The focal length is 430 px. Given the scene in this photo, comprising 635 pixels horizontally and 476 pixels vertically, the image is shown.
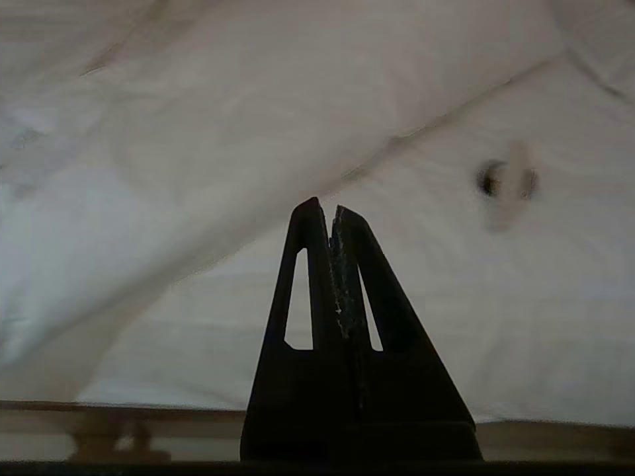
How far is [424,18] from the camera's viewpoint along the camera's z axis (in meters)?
0.48

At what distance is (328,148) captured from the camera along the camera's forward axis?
1.431 ft

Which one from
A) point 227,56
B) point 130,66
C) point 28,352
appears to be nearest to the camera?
point 28,352

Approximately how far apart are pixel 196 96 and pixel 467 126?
34.3 cm

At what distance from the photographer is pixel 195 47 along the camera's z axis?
503mm

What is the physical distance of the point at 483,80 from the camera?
22.28 inches

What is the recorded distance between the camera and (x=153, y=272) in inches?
15.32

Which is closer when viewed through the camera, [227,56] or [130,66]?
[227,56]

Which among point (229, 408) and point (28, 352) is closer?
point (28, 352)

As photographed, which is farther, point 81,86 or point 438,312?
point 81,86

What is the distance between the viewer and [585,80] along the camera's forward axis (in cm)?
68.3

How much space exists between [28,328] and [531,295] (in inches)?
18.19

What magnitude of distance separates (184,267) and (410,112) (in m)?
0.29

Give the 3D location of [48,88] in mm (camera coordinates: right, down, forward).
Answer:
(-376, -210, 582)

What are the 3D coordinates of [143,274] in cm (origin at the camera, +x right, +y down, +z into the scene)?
(-15.9, 3.3, 38.4)

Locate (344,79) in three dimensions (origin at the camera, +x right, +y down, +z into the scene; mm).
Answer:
(27, -167, 453)

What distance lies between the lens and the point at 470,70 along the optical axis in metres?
0.53

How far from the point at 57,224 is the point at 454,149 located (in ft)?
1.43

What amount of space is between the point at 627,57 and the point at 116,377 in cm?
82.7

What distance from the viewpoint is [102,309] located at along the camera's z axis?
0.39 metres

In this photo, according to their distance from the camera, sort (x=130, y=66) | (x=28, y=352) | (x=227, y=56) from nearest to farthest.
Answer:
(x=28, y=352) < (x=227, y=56) < (x=130, y=66)

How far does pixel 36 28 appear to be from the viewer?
677 mm

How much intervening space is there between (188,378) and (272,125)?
12.03 inches
